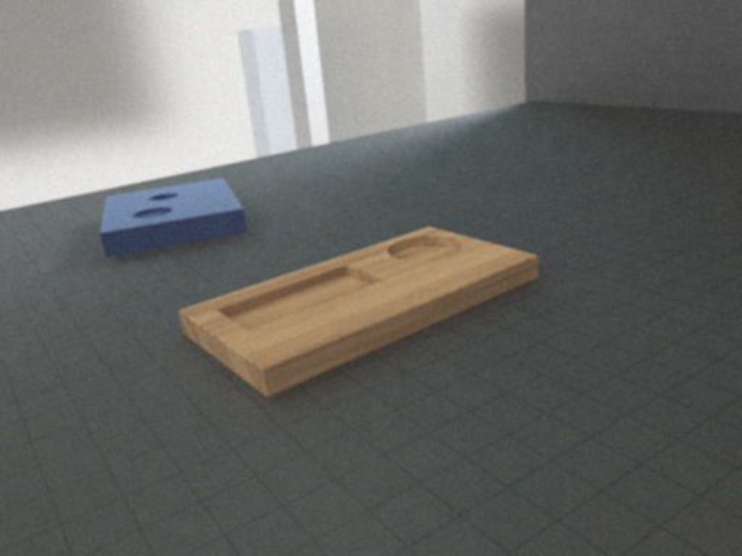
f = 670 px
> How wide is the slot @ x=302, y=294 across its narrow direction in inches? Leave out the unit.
1.1
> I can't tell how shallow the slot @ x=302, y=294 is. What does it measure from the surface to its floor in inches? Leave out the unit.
0.2
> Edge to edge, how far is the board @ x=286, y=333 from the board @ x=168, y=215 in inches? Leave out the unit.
4.3
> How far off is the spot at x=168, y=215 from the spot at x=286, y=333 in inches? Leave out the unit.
7.6
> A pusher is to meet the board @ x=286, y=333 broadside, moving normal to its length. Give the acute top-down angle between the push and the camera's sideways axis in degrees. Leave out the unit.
55
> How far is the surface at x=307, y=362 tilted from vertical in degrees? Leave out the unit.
0
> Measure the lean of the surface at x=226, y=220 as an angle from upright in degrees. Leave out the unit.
0
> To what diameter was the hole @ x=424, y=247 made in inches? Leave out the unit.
1.4
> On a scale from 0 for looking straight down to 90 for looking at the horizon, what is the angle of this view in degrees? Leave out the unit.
69
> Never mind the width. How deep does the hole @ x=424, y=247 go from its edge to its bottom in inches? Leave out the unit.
0.2
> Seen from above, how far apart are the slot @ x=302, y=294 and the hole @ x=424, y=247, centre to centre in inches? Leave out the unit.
2.8
